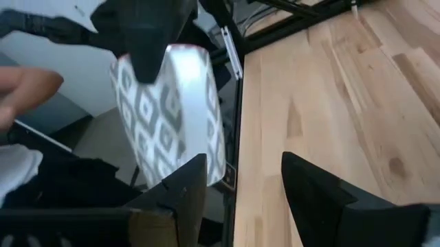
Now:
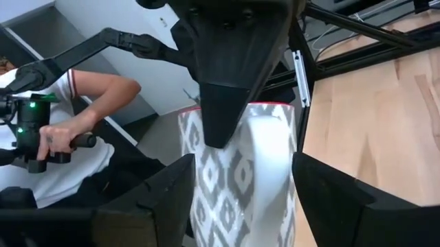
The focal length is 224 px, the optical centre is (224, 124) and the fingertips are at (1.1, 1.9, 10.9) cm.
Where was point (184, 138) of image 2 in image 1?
[117, 86]
